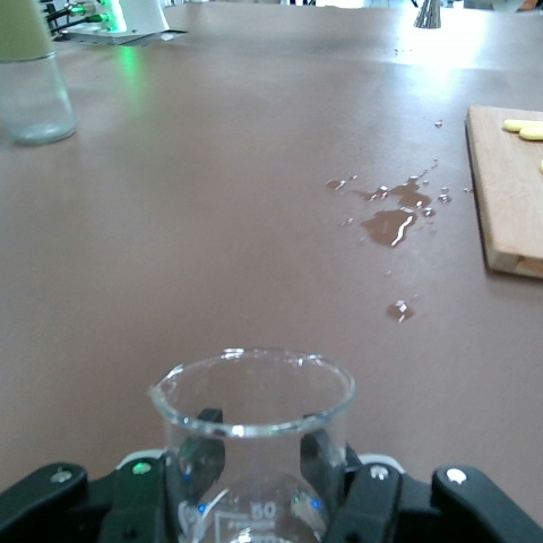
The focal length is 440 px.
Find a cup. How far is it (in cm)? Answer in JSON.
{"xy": [233, 402], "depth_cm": 15.8}
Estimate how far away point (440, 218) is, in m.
0.350
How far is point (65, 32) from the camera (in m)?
0.929
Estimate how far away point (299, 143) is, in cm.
47.6
